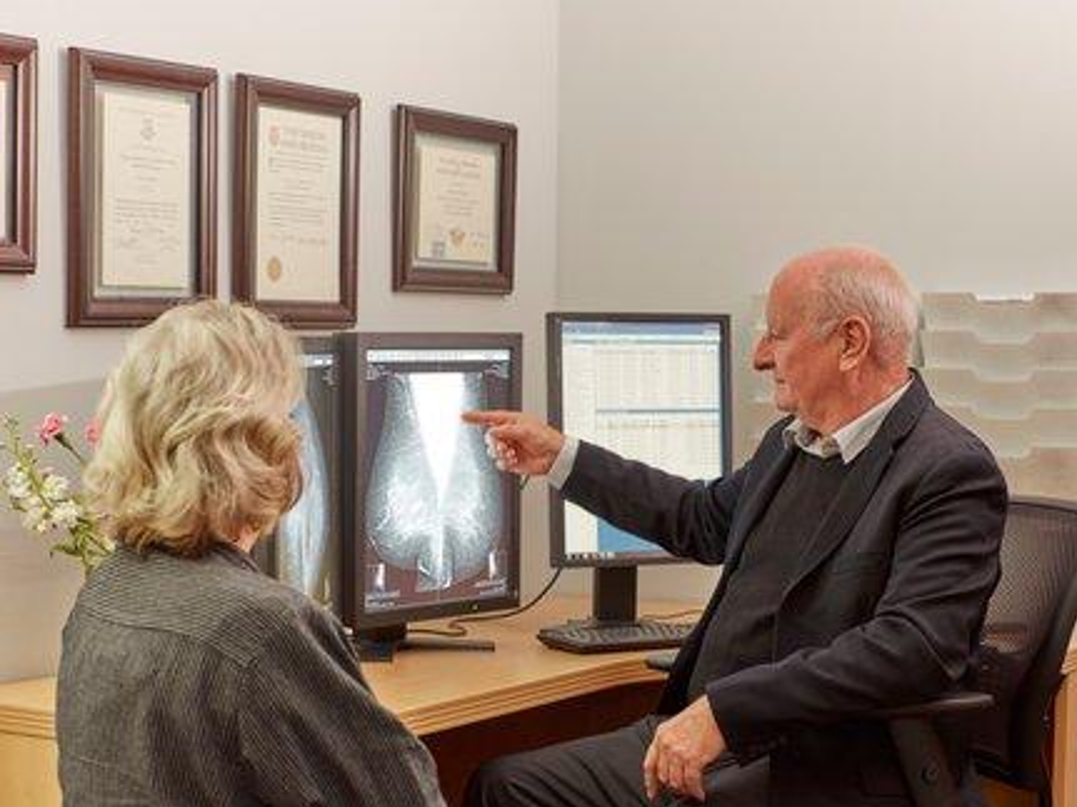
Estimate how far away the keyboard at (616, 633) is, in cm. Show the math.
Opposite edges: (538, 638), (691, 630)
True span ≈ 23.9 cm
Span in the image = √((691 - 538)² + (638 - 630)²) = 153 px
Focal length ≈ 2130 px
Distance = focal length × true span / span in the image = 2130 × 23.9 / 153 = 332.7 cm
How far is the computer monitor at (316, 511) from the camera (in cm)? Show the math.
Opposite edges: (303, 335), (303, 593)
True span ≈ 36.5 cm
Span in the image = 593 - 335 = 258 px
Distance = focal length × true span / span in the image = 2130 × 36.5 / 258 = 301.3 cm
